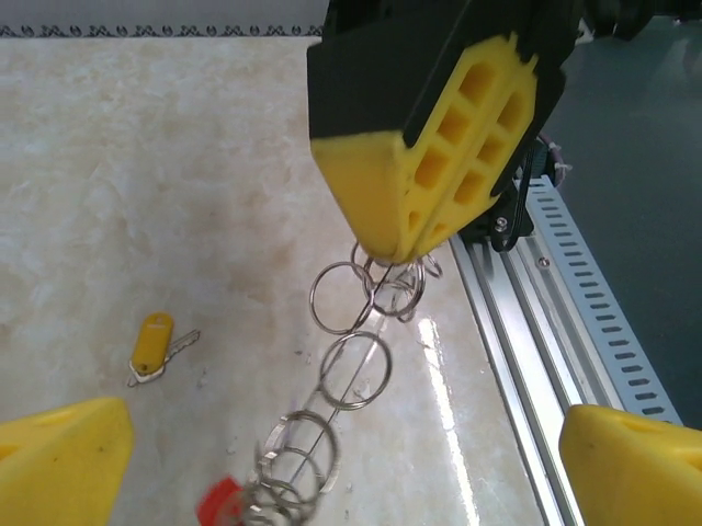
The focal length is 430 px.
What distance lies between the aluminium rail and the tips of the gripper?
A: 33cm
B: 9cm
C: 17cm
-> A
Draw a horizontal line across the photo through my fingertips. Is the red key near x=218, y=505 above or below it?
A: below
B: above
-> A
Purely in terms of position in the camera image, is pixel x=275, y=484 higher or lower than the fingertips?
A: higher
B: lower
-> B
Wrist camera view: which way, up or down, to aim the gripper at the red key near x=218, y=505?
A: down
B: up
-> A
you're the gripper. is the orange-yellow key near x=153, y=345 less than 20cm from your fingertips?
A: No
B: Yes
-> A
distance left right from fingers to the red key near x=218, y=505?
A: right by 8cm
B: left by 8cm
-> B
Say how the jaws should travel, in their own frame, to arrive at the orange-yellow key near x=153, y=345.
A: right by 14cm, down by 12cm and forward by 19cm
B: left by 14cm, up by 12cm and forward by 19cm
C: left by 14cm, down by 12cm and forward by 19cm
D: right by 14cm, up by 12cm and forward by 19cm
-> C
